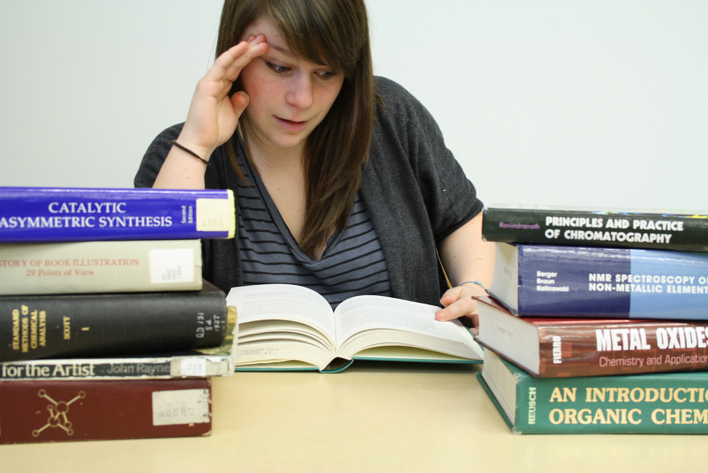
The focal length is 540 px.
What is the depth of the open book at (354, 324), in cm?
69.8
